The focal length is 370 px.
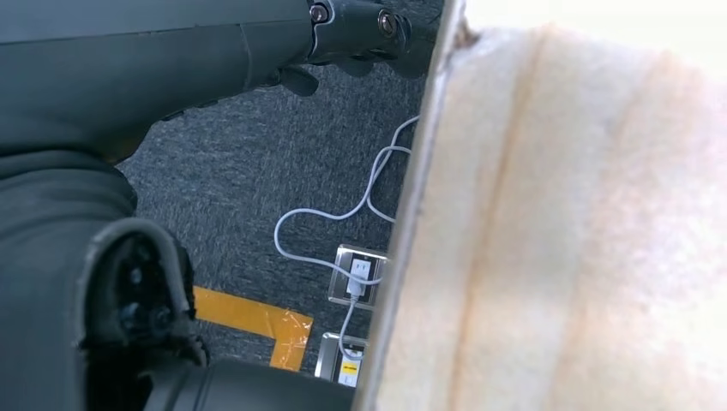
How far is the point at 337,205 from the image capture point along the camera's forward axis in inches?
31.99

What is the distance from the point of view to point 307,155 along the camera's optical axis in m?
0.82

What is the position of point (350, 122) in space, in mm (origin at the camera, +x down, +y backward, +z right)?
(-181, -839, -31)

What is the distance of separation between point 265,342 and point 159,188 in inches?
15.97

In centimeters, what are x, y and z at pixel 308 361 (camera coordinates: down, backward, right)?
(33.2, -76.8, -11.6)

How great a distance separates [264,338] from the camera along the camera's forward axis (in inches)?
30.42

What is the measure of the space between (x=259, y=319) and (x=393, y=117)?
531 mm

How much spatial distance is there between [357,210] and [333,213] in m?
0.05

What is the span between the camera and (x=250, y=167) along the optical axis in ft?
2.68

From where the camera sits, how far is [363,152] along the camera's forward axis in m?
0.83

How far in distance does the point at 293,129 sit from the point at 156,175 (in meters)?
0.32

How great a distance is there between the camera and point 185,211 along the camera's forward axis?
0.80m

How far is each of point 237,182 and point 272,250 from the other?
16.7 cm

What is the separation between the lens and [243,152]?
2.688 feet

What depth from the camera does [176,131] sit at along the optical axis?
820mm

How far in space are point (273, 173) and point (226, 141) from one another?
0.421 feet

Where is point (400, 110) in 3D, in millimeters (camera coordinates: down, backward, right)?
(-213, -849, 84)

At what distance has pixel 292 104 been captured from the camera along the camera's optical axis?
2.750 ft
